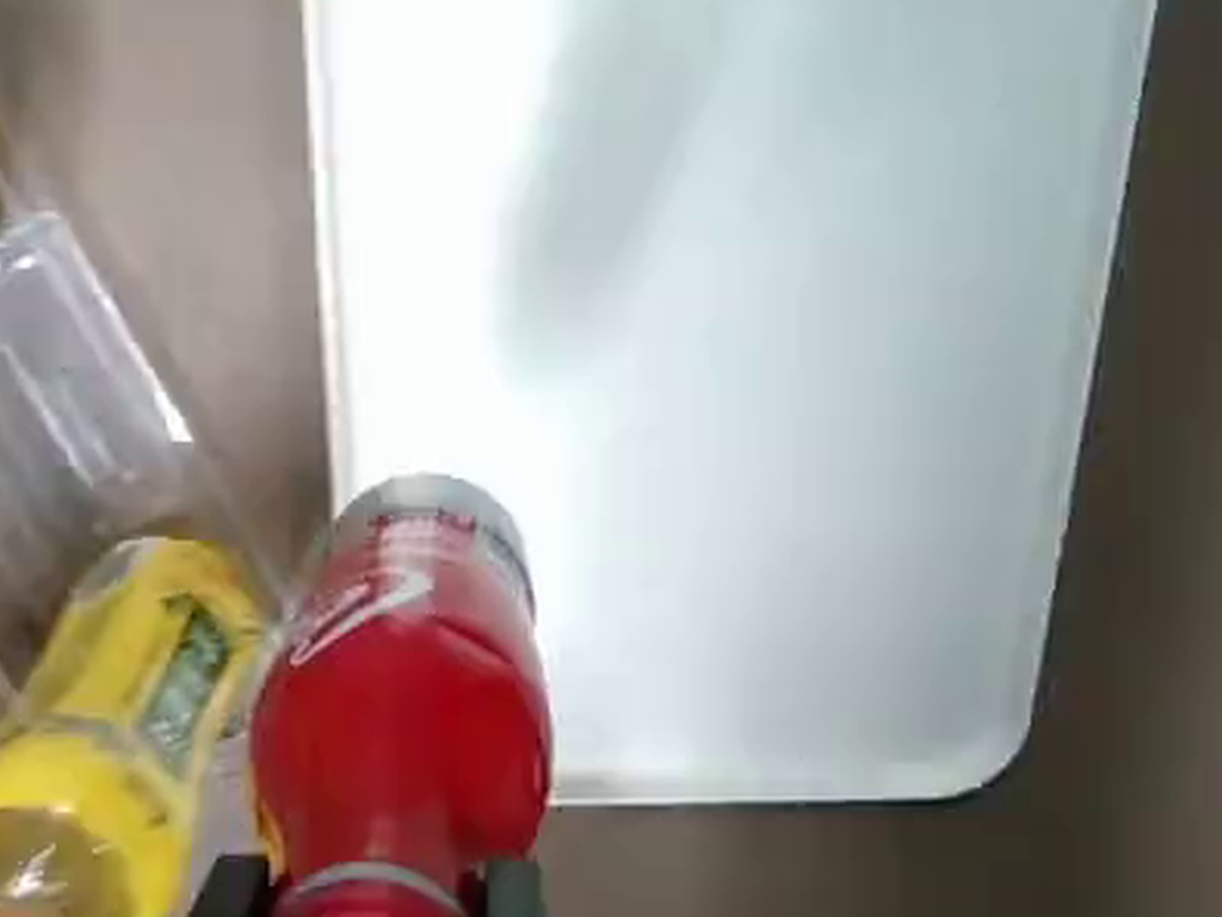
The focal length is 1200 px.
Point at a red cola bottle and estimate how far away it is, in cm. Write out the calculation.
Location: (411, 671)
Edge pixels: (260, 824), (541, 824)
Apparent size = 541 - 260 = 281 px
Physical size ≈ 4.1 cm
Distance = focal length * physical size / apparent size = 1200 * 4.1 / 281 = 17.5 cm
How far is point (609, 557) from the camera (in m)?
0.45
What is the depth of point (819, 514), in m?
0.44
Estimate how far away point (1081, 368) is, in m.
0.42
